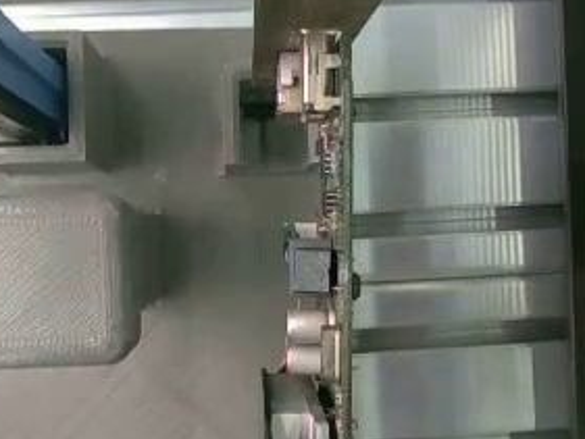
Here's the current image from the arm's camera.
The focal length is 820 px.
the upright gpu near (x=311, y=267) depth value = 5.8in
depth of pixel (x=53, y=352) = 5.3in
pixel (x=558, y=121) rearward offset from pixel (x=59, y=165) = 1.9in
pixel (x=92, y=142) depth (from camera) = 9.5in
